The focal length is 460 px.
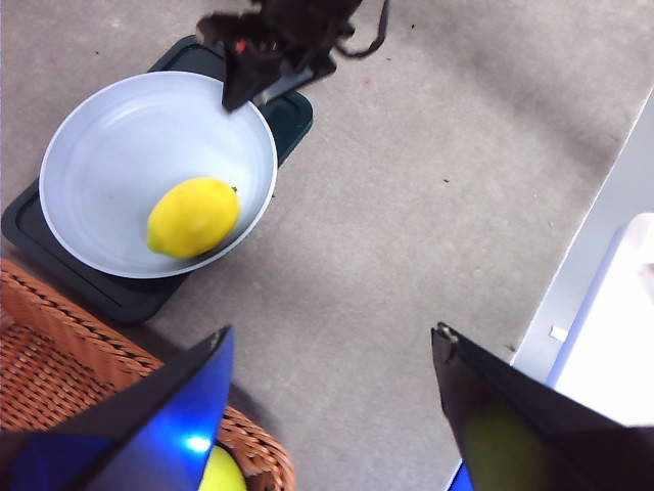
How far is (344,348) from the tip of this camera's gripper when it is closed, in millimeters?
265

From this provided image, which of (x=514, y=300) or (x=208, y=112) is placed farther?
(x=208, y=112)

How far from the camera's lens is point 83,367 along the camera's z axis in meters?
0.364

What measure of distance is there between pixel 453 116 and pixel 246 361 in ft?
1.025

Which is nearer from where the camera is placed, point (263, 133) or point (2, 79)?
point (263, 133)

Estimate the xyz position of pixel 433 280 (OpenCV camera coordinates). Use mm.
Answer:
(89, 31, 414)

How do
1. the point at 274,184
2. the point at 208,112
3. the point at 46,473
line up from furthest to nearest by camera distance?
the point at 208,112 → the point at 274,184 → the point at 46,473

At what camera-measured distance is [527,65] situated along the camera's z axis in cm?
50.0

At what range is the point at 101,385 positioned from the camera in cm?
36.2

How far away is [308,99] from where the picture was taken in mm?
472

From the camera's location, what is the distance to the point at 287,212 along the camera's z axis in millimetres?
430

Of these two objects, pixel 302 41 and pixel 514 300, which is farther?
pixel 514 300

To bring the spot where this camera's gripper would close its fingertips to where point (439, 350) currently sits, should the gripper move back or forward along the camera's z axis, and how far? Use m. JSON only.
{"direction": "back", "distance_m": 0.026}

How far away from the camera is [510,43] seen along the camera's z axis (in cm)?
50.9

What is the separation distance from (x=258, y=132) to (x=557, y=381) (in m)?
0.341

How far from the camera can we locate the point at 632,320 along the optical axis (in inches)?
16.29

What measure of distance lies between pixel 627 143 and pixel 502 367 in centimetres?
49.0

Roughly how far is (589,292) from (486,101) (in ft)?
0.699

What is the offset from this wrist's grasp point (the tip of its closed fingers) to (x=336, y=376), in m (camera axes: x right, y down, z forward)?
(0.002, 0.081, 0.251)

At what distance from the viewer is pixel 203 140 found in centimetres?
44.4

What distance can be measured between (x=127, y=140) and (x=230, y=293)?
0.587 ft

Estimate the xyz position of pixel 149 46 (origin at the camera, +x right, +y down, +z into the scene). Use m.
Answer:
(-0.191, -0.207, 0.483)

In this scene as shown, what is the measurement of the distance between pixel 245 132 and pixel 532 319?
0.310m

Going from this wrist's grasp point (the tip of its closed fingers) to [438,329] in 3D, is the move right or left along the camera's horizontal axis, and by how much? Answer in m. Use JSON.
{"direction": "right", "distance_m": 0.024}

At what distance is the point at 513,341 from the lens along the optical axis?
40.0cm

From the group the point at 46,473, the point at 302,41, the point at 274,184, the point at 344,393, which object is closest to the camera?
the point at 46,473

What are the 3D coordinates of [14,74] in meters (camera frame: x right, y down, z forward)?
(-0.320, -0.172, 0.464)
